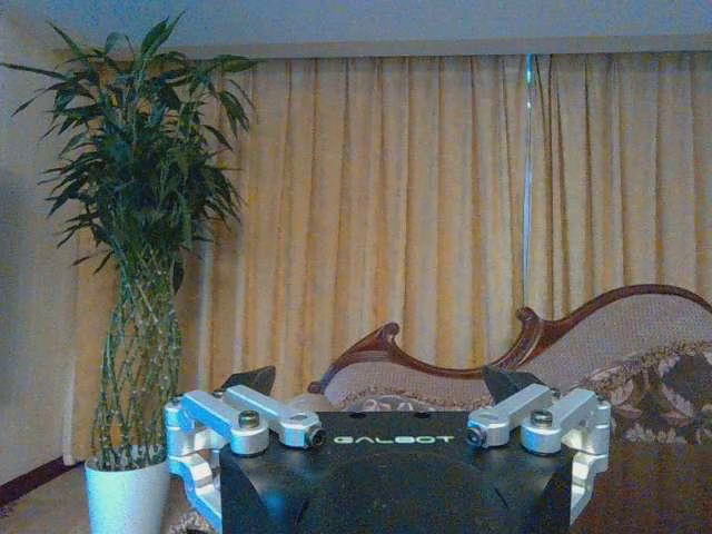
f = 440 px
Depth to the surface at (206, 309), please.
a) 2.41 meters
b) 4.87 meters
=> a
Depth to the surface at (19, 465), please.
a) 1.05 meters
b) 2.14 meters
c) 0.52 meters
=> b
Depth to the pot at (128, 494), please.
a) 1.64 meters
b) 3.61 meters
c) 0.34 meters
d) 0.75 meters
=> a
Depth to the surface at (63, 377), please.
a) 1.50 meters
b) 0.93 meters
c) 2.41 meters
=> c
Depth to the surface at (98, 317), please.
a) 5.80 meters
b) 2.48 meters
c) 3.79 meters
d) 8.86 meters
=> b
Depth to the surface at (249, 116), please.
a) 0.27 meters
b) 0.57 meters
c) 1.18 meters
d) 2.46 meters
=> d
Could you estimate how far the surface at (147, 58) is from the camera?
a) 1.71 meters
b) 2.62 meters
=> a
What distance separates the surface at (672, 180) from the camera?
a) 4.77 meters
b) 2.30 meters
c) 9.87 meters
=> b
